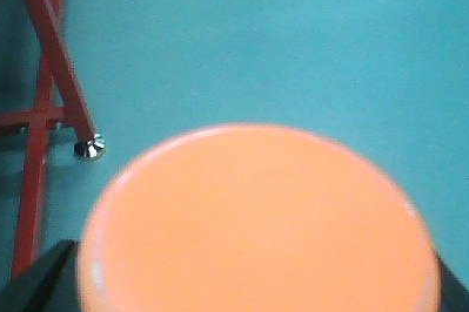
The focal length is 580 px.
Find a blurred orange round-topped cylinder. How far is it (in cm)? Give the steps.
Location: (259, 253)
Edge pixels: (78, 270), (439, 270)
Size in pixels = 439 − 78 = 361 px
True size ≈ 5.2 cm
Distance from the camera = focal length × true size ÷ size in pixels = 580 × 5.2 ÷ 361 = 8.4 cm
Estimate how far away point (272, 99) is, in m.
1.537
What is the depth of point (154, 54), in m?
1.724
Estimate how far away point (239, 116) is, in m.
1.506
